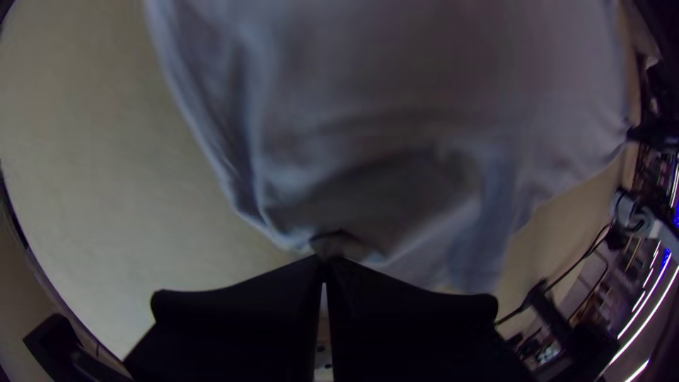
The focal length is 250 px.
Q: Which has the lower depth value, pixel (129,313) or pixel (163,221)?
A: Pixel (163,221), by the look of it.
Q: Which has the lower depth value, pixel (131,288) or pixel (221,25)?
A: Pixel (221,25), by the look of it.
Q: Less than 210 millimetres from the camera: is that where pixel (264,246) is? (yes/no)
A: Yes.
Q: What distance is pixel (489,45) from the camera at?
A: Pixel (489,45) sits about 98 millimetres away.
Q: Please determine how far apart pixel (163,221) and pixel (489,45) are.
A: Approximately 216 millimetres.
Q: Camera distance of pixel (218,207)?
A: Estimated at 120 millimetres.
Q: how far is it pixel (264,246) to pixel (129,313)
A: roughly 162 millimetres
